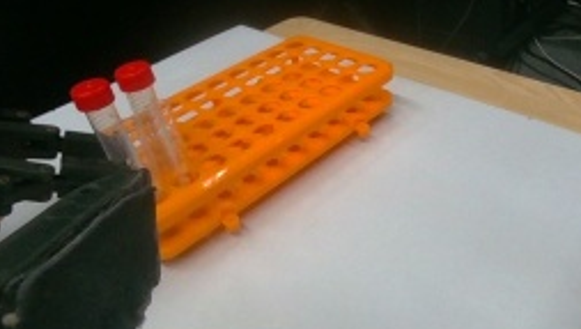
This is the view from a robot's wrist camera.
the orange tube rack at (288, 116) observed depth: 0.379 meters
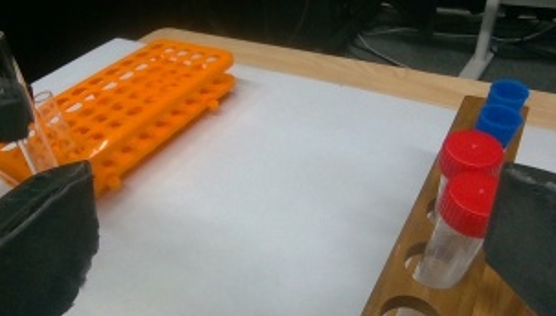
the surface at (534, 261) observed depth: 0.074 meters
